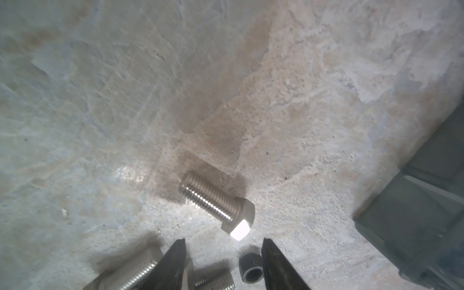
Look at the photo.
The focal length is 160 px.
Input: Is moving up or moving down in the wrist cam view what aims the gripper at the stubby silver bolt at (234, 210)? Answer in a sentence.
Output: Judging by the wrist camera, the tool tip reaches alignment with the stubby silver bolt at (234, 210) by moving up.
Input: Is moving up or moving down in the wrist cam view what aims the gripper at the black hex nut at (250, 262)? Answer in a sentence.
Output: Judging by the wrist camera, the tool tip reaches alignment with the black hex nut at (250, 262) by moving down.
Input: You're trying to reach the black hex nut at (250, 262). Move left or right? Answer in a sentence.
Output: With the gripper as reference, the black hex nut at (250, 262) sits to the right.
